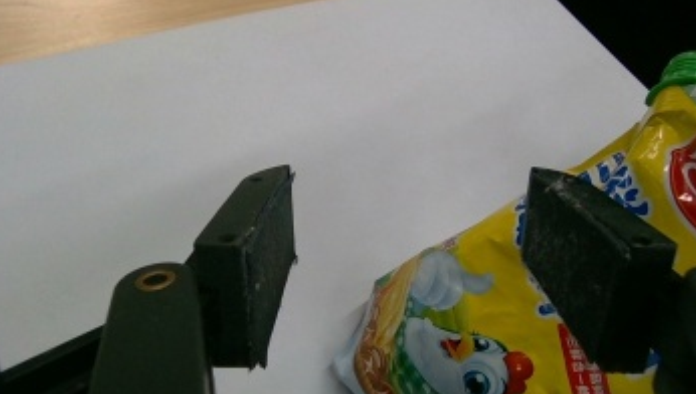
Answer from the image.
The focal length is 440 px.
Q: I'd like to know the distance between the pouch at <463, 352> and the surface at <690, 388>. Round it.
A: roughly 11 centimeters
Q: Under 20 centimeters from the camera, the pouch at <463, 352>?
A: yes
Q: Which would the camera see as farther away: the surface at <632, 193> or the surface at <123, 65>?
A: the surface at <123, 65>
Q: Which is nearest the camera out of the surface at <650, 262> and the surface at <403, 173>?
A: the surface at <650, 262>
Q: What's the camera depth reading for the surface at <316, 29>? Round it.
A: roughly 36 centimeters
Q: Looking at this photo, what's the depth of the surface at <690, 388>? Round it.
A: roughly 6 centimeters
